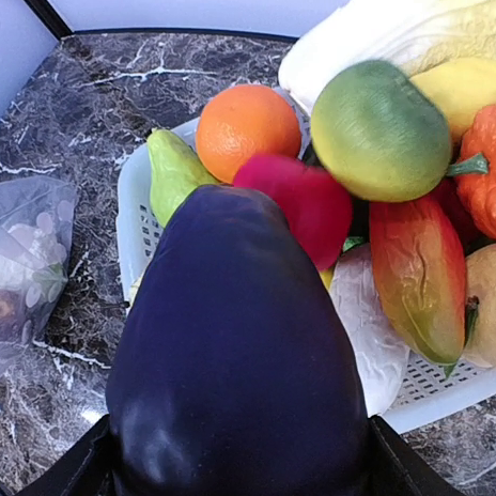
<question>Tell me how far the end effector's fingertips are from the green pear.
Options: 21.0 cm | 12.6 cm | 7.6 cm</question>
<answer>21.0 cm</answer>
